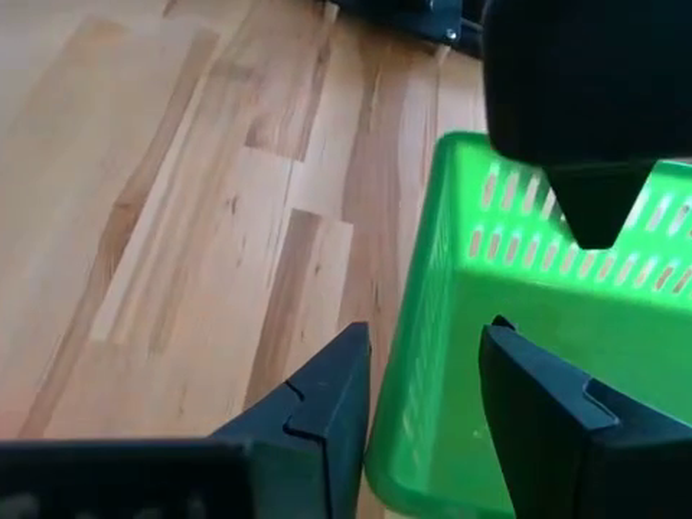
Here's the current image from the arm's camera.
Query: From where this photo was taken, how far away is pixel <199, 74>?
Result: 14.1 inches
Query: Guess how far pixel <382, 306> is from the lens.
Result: 12.4 inches
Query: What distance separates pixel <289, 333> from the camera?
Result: 11.4 inches
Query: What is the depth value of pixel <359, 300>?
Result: 12.3 inches
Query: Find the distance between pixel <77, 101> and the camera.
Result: 12.7 inches
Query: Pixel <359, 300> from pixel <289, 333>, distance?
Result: 2.1 inches
